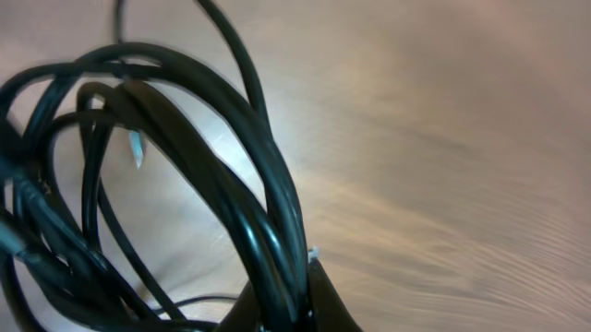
<question>Is the surface at (219, 103) more remote from the camera than the surface at (500, 319)? True or false?</question>
<answer>False</answer>
<question>Depth comparison between the surface at (519, 294) and the surface at (346, 91): which is farther?</question>
<answer>The surface at (519, 294)</answer>
<question>Please report the distance between the lens and the surface at (232, 210). Answer in mm. A rough figure will do.</question>
<answer>70 millimeters</answer>
<question>Estimate the distance from the camera to the surface at (423, 310). Answer in mm. A rough figure will do.</question>
<answer>348 millimeters</answer>
<question>Is the surface at (186, 17) more distant from the camera than 610 millimeters? True or false?</question>
<answer>False</answer>
